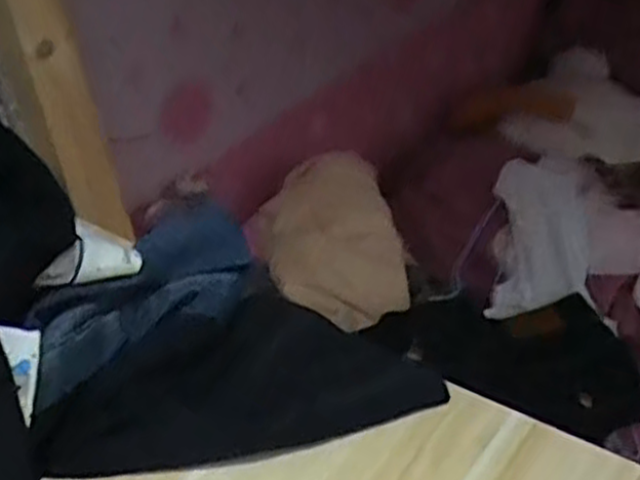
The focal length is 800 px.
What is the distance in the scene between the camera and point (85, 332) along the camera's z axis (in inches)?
19.01

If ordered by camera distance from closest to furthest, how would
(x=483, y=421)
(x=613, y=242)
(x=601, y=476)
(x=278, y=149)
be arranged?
1. (x=601, y=476)
2. (x=483, y=421)
3. (x=613, y=242)
4. (x=278, y=149)

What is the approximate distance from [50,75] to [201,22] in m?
0.75

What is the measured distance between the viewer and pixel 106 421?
452mm

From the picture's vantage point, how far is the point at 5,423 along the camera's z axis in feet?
1.34

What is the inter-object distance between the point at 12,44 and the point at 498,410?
1.602 ft

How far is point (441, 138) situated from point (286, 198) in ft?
1.08

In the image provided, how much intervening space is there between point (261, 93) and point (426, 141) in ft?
1.07

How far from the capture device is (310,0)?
1.21 m

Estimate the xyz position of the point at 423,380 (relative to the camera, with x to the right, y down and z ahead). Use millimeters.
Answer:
(64, 86, 493)

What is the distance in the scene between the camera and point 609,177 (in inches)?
40.39

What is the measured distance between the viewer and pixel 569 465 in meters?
0.44

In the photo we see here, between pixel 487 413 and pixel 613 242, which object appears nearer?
pixel 487 413

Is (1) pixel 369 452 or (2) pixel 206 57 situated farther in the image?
(2) pixel 206 57

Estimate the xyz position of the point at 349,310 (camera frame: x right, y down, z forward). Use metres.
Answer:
(0.032, 0.077, 0.882)

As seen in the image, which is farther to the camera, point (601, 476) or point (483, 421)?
point (483, 421)

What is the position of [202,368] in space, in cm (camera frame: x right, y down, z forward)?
(-7.5, 8.2, 51.2)

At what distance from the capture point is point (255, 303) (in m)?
0.54

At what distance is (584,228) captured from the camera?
0.98 metres

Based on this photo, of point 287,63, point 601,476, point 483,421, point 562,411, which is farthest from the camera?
point 287,63

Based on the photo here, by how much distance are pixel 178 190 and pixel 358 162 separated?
231 mm

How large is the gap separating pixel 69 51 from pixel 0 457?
0.41 meters

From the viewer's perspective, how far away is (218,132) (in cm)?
150.8
